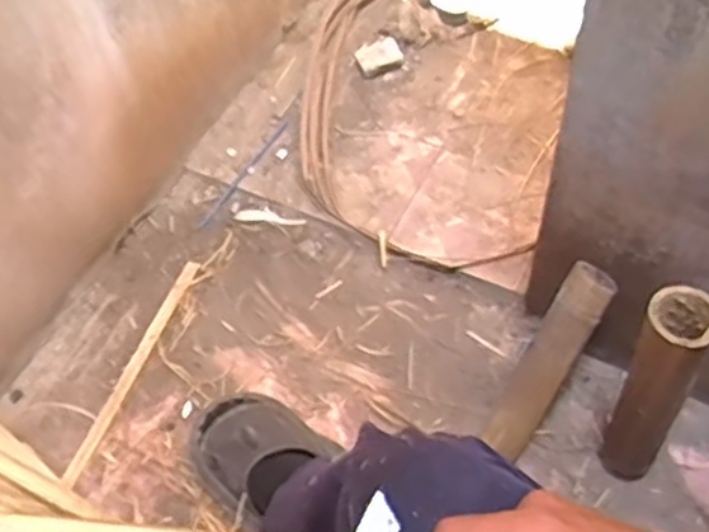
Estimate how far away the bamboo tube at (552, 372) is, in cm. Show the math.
Edge pixels: (601, 270), (497, 451)
Actual span ≈ 24.1 cm
Apparent span = √((601 - 497)² + (451 - 270)²) = 209 px
Focal length ≈ 840 px
Distance = focal length × actual span / apparent span = 840 × 24.1 / 209 = 96.9 cm
